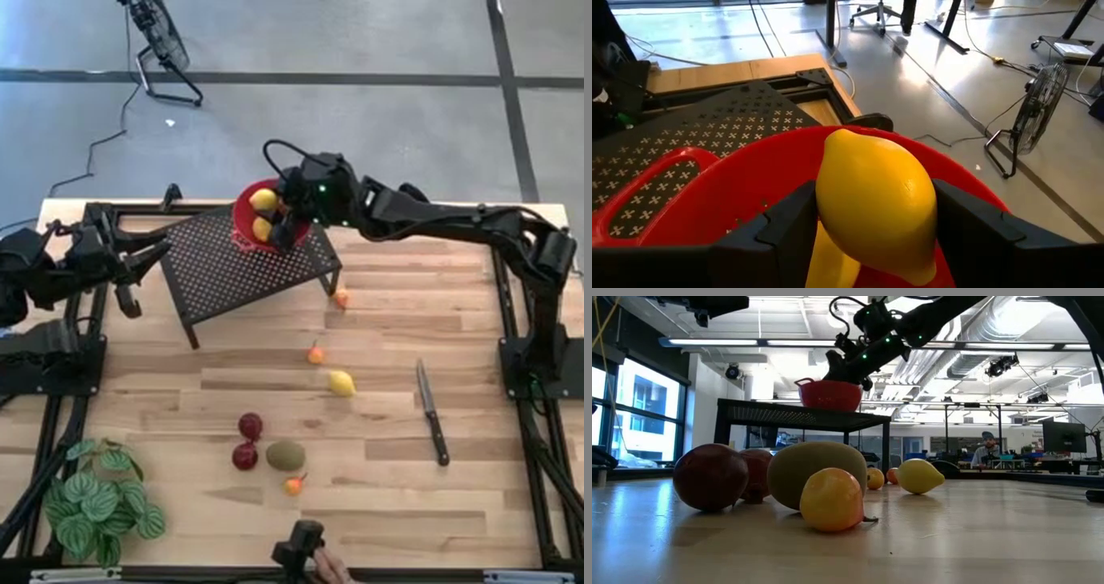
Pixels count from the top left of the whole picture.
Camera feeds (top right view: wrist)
<question>Test: the yellow lemon at (x=877, y=199) width greater than 20 millimetres? Reply YES or NO.</question>
<answer>YES</answer>
<question>Please tell me the depth of the red bowl at (x=712, y=199) as seen from the camera.</question>
<answer>117 millimetres</answer>
<question>From the red bowl at (x=712, y=199), how far is the yellow lemon at (x=877, y=199)?</question>
<answer>81 millimetres</answer>
